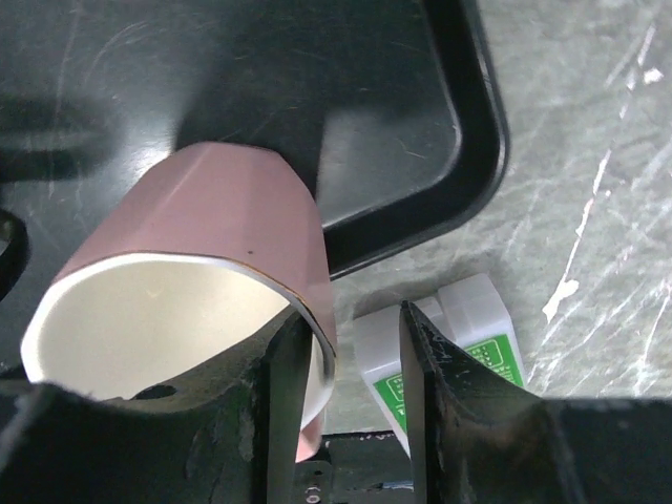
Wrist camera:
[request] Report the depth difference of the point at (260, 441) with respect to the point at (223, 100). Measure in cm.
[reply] -11.3 centimeters
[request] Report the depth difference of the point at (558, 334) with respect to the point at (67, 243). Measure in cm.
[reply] 5.5 centimeters
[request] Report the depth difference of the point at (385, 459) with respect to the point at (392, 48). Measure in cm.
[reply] 15.9 centimeters
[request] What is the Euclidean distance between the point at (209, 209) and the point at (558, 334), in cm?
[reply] 24.8 centimeters
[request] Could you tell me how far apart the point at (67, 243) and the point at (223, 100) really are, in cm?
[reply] 10.9 centimeters
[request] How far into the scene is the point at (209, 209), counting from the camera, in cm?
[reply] 13.8 centimeters
